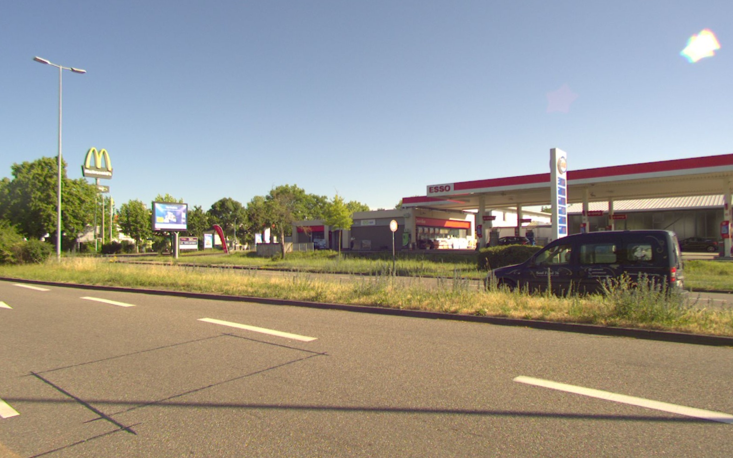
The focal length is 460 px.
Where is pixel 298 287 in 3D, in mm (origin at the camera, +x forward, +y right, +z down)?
(11516, -1713, 1444)

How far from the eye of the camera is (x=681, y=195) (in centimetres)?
4190

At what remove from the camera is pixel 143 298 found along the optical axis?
12.3m

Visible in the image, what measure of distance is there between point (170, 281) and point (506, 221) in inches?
2362

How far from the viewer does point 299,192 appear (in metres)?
75.1

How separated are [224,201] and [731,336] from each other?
6372 centimetres

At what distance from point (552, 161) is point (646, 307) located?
61.7ft

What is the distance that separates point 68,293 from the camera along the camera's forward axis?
13.7 metres

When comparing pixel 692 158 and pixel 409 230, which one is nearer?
pixel 692 158

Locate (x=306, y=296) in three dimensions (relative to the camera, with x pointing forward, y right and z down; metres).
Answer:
(10.63, -1.41, 1.52)

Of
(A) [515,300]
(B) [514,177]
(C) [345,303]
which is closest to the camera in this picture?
(A) [515,300]

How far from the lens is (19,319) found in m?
8.92

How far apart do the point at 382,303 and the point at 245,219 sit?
60.3 metres

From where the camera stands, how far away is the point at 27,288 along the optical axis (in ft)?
50.4

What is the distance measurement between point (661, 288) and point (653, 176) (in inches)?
998

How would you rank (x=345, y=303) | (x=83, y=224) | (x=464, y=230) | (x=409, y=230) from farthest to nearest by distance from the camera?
(x=83, y=224), (x=464, y=230), (x=409, y=230), (x=345, y=303)

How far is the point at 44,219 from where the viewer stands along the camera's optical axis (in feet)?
231

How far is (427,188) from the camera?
39.3 metres

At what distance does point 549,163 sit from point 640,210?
31.4 metres

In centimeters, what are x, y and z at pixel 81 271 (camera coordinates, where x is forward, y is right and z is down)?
(1856, -1194, 172)

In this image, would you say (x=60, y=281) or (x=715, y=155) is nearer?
(x=60, y=281)

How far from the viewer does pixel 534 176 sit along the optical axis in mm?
33920

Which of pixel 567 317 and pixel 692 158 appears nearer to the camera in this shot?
pixel 567 317
